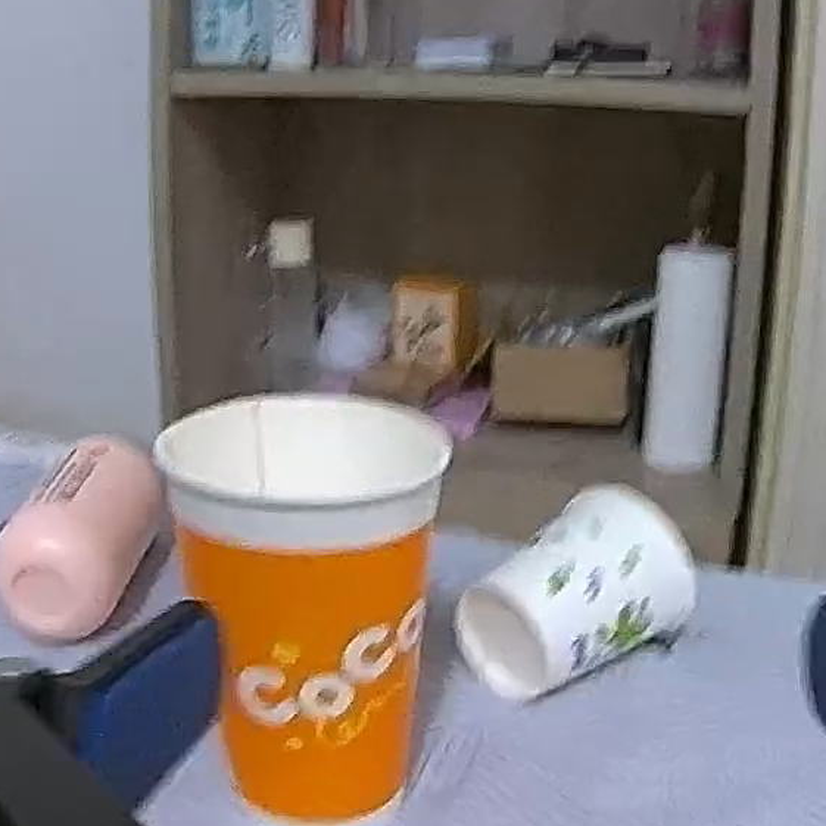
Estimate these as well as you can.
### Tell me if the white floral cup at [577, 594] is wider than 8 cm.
No

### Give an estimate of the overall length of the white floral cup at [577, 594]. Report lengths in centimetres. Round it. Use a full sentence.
The maximum extent of the white floral cup at [577, 594] is roughly 10 cm.

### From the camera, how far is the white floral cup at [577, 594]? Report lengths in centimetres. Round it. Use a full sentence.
The distance between the camera and the white floral cup at [577, 594] comes out to 43 cm.

